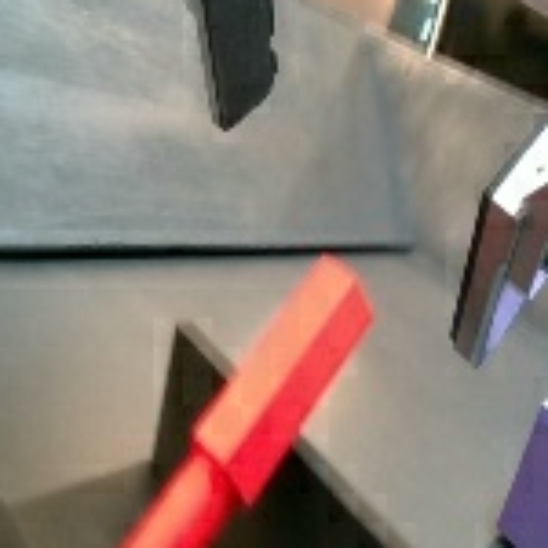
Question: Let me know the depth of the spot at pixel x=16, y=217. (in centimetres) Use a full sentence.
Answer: The camera sees the spot at pixel x=16, y=217 at a depth of 31.1 cm.

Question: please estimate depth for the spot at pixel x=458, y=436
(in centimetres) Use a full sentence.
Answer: The spot at pixel x=458, y=436 sits 31.0 cm from the camera.

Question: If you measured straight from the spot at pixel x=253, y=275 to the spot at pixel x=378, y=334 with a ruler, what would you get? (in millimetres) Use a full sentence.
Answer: The actual distance between the spot at pixel x=253, y=275 and the spot at pixel x=378, y=334 is close to 92 mm.

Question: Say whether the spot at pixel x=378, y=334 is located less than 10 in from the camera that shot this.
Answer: no

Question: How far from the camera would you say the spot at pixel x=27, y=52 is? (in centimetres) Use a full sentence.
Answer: Looking through the camera, the spot at pixel x=27, y=52 is about 34.6 cm away.

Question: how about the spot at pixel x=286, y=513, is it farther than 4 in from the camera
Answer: yes

